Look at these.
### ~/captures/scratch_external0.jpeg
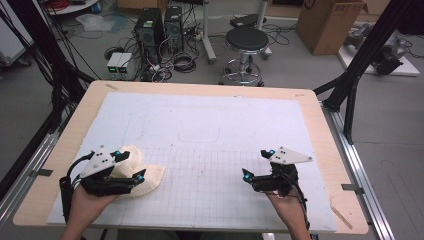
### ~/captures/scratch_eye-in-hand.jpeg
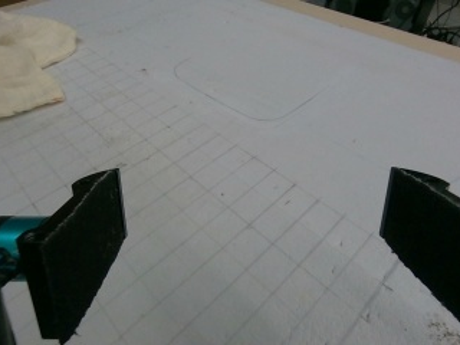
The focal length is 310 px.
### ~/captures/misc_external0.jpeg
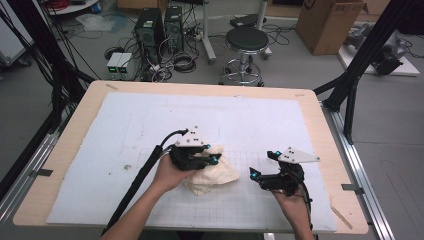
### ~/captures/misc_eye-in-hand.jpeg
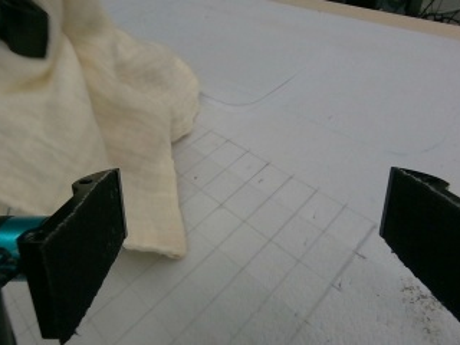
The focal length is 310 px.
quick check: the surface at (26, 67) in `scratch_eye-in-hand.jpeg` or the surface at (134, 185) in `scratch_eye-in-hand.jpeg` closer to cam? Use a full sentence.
Looking at the surface at (26, 67) in `scratch_eye-in-hand.jpeg` and the surface at (134, 185) in `scratch_eye-in-hand.jpeg`, the camera sits closer to the surface at (134, 185) in `scratch_eye-in-hand.jpeg`.
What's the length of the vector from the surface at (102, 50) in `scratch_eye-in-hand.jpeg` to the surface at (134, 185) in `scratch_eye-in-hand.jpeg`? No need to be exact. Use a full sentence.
The actual distance between the surface at (102, 50) in `scratch_eye-in-hand.jpeg` and the surface at (134, 185) in `scratch_eye-in-hand.jpeg` is close to 9 inches.
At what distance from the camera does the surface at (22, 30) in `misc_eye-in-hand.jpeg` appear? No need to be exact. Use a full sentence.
The estimated depth of the surface at (22, 30) in `misc_eye-in-hand.jpeg` from the camera is 5 inches.
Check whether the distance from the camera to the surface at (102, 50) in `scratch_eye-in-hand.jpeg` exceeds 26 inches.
No.
